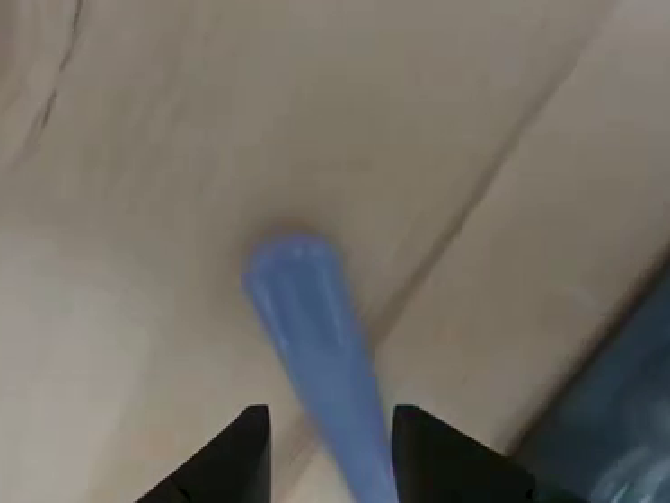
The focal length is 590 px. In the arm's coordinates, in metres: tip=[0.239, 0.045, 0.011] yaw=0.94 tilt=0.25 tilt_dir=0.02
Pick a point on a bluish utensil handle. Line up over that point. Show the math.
Bluish utensil handle: pixel (295, 279)
Where the gripper would land: (322, 367)
Error right in the image ≈ -0.006 m
Error up in the image ≈ 0.022 m
Image right, in the arm's axes = (cos(yaw), sin(yaw)) = (cos(0.94), sin(0.94)) = (0.590, 0.808)
Image up, in the arm's axes = (-sin(yaw), cos(yaw)) = (-0.808, 0.590)
Move = error right * image right + error up * image up = -0.006 * (0.590, 0.808) + 0.022 * (-0.808, 0.590) = (-0.021, 0.008) m
Target = tip + move = (0.239, 0.045) + (-0.021, 0.008) = (0.218, 0.053) m
Distance to move = sqrt((-0.021)^2 + 0.008^2) = 0.022 m
Lined up before the move (within 0.02 m)? 0.022 >= 0.02, so no
